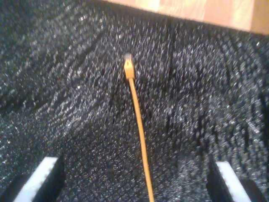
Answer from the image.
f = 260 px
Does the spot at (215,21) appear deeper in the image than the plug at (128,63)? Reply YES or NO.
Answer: YES
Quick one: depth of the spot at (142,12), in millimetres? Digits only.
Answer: 378
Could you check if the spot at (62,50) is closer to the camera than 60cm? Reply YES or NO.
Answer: YES
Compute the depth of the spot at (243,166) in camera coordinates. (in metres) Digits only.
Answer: 0.342
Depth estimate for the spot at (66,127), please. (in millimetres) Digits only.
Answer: 345
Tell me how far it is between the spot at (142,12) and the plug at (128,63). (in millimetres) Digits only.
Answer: 87
